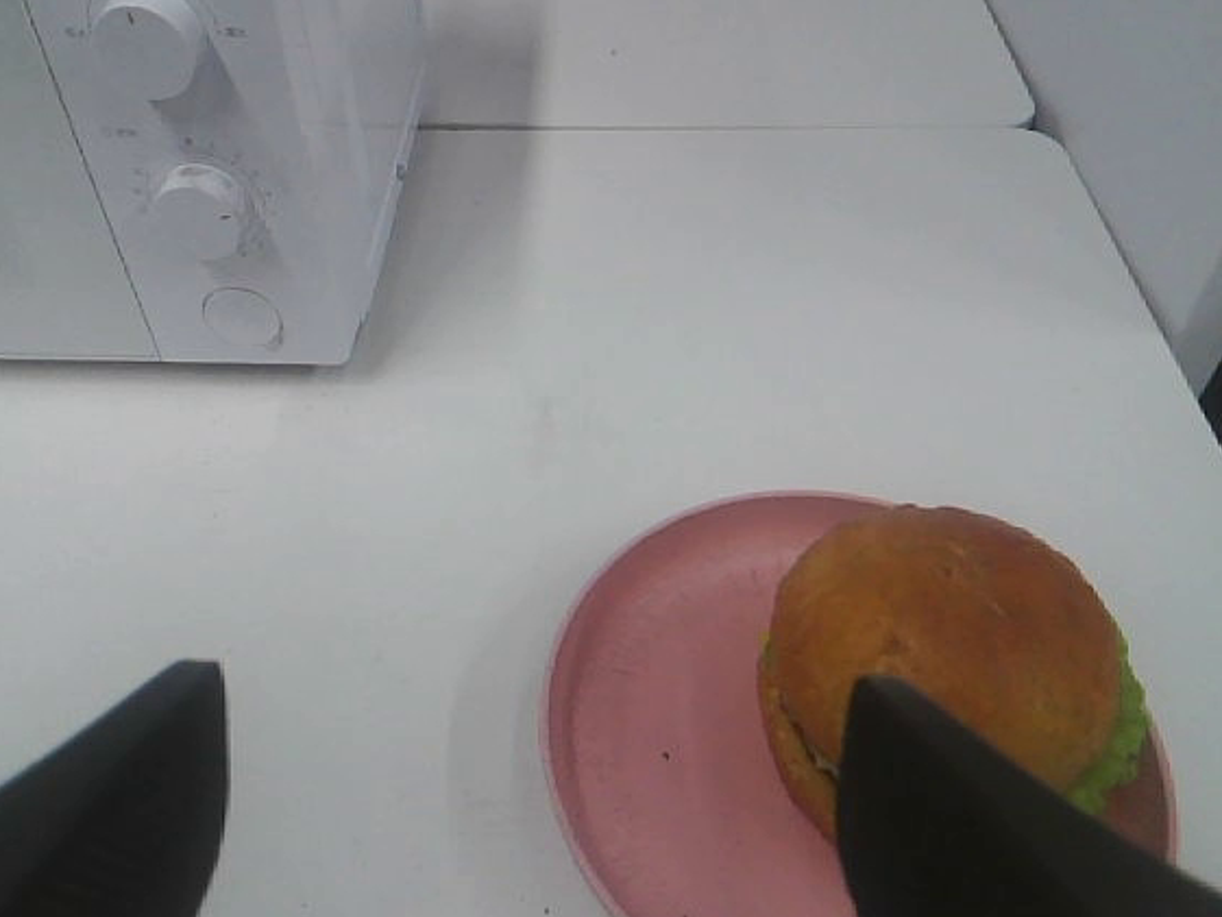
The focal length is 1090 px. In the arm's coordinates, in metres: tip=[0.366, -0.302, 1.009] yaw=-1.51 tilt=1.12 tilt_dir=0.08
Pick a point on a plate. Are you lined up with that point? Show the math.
Plate: at (682, 826)
Going straight down, the gripper lands: below the image
Gap right in the image ≈ 0.045 m
Gap up in the image ≈ 0.104 m
Image right, in the arm's axes = (cos(yaw), sin(yaw)) = (cos(-1.51), sin(-1.51)) = (0.061, -0.998)
Image up, in the arm's axes = (-sin(yaw), cos(yaw)) = (0.998, 0.061)
Move = gap right × image right + gap up × image up = 0.045 × (0.061, -0.998) + 0.104 × (0.998, 0.061) = (0.107, -0.039) m
Goal = tip + move = (0.366, -0.302) + (0.107, -0.039) = (0.473, -0.341) m
Length of the move = √(0.107² + (-0.039)²) = 0.114 m
Lined up (within 0.02 m)? 0.114 ≥ 0.02, so no
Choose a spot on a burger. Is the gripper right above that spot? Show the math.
Burger: at (948, 600)
Going straight down, the gripper lands: below the image
Gap right in the image ≈ 0.116 m
Gap up in the image ≈ 0.124 m
Image right, in the arm's axes = (cos(yaw), sin(yaw)) = (cos(-1.51), sin(-1.51)) = (0.061, -0.998)
Image up, in the arm's axes = (-sin(yaw), cos(yaw)) = (0.998, 0.061)
Move = gap right × image right + gap up × image up = 0.116 × (0.061, -0.998) + 0.124 × (0.998, 0.061) = (0.131, -0.108) m
Goal = tip + move = (0.366, -0.302) + (0.131, -0.108) = (0.497, -0.410) m
Length of the move = √(0.131² + (-0.108)²) = 0.170 m
Lined up (within 0.02 m)? 0.170 ≥ 0.02, so no
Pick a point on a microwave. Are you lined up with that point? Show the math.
Microwave: at (105, 168)
Going straight down, the gripper lands: below the image
Gap right in the image ≈ -0.175 m
Gap up in the image ≈ 0.336 m
Image right, in the arm's axes = (cos(yaw), sin(yaw)) = (cos(-1.51), sin(-1.51)) = (0.061, -0.998)
Image up, in the arm's axes = (-sin(yaw), cos(yaw)) = (0.998, 0.061)
Move = gap right × image right + gap up × image up = -0.175 × (0.061, -0.998) + 0.336 × (0.998, 0.061) = (0.325, 0.195) m
Goal = tip + move = (0.366, -0.302) + (0.325, 0.195) = (0.691, -0.107) m
Length of the move = √(0.325² + 0.195²) = 0.379 m
Lined up (within 0.02 m)? 0.379 ≥ 0.02, so no
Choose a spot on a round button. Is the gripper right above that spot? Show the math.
Round button: at (242, 314)
Going straight down, the gripper lands: below the image
Gap right in the image ≈ -0.135 m
Gap up in the image ≈ 0.334 m
Image right, in the arm's axes = (cos(yaw), sin(yaw)) = (cos(-1.51), sin(-1.51)) = (0.061, -0.998)
Image up, in the arm's axes = (-sin(yaw), cos(yaw)) = (0.998, 0.061)
Move = gap right × image right + gap up × image up = -0.135 × (0.061, -0.998) + 0.334 × (0.998, 0.061) = (0.325, 0.155) m
Goal = tip + move = (0.366, -0.302) + (0.325, 0.155) = (0.691, -0.147) m
Length of the move = √(0.325² + 0.155²) = 0.360 m
Lined up (within 0.02 m)? 0.360 ≥ 0.02, so no
